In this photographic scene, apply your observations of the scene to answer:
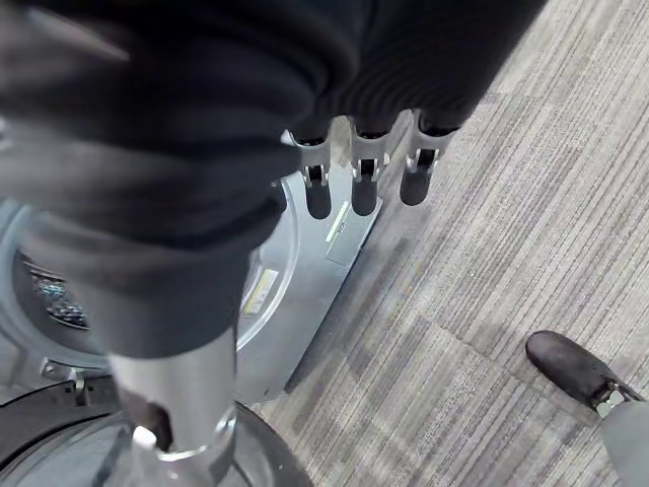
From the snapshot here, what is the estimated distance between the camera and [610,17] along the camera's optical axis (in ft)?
1.784

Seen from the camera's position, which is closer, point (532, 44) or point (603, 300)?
point (603, 300)

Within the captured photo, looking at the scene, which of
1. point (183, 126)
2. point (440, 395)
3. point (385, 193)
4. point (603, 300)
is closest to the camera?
point (183, 126)

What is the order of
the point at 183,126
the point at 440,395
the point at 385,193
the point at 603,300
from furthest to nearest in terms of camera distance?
the point at 385,193 > the point at 440,395 > the point at 603,300 > the point at 183,126

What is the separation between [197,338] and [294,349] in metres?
0.637

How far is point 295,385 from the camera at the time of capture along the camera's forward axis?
2.440 ft

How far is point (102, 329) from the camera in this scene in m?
0.061

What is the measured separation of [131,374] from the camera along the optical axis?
0.066 m

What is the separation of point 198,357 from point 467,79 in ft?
0.296

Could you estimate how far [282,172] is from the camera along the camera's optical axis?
6.5 cm

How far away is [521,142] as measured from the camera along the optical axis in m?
0.582

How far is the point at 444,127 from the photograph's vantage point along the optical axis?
0.117 m

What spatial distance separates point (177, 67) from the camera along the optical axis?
43mm

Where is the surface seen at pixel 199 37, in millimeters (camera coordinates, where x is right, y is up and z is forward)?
(-14, 29, 42)

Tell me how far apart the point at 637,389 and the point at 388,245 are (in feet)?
1.408

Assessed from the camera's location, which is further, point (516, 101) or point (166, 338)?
point (516, 101)

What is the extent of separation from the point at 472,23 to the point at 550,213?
590mm

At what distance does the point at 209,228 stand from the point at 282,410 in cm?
77.7

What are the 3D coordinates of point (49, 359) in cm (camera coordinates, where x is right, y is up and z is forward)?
(-30.6, -11.9, 37.7)

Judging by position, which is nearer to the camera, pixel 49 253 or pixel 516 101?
pixel 49 253

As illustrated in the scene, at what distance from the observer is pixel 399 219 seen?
690mm

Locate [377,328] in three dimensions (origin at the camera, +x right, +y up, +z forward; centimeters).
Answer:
(14.0, -14.2, 65.4)
